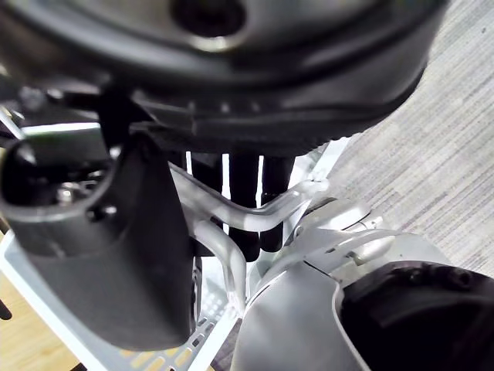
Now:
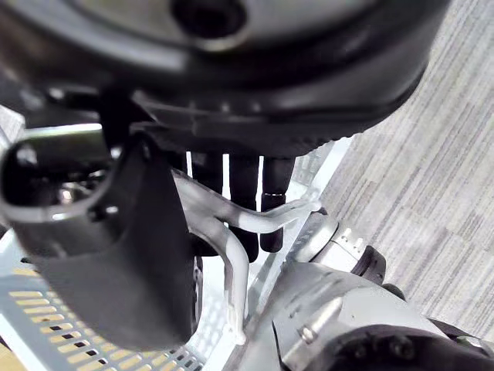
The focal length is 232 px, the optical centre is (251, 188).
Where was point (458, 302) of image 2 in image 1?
hidden
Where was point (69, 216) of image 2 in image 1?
on the gripper
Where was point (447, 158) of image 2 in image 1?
[470, 193]
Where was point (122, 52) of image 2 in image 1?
on the gripper
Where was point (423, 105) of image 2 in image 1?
[468, 135]
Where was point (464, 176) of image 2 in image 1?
[479, 215]
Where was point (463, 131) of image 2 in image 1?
out of view
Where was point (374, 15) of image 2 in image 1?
on the gripper
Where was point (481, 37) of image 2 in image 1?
out of view
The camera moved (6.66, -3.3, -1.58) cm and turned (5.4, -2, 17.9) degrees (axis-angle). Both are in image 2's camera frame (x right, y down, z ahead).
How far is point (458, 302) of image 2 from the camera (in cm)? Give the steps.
Match in image 1: hidden, so can't triangulate
Depth by eye ≈ 59.7 cm
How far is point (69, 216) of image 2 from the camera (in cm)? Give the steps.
Match in image 1: it moves with the camera, so can't triangulate
Depth by eye ≈ 3.9 cm
